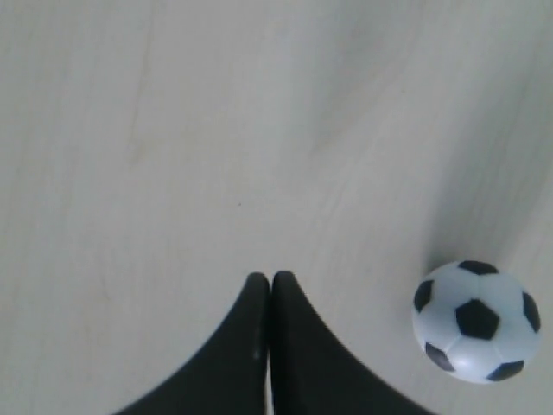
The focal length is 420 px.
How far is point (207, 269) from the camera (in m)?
0.143
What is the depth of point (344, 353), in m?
0.078
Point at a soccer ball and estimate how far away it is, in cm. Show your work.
Pixel: (475, 321)
Endpoints: (438, 365), (512, 277)
Size in the image = sqrt((512 - 438)**2 + (365 - 277)**2) = 115 px
Physical size ~ 3.4 cm
Depth = focal length * physical size / size in the image = 420 * 3.4 / 115 = 12.4 cm
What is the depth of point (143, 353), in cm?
14.6
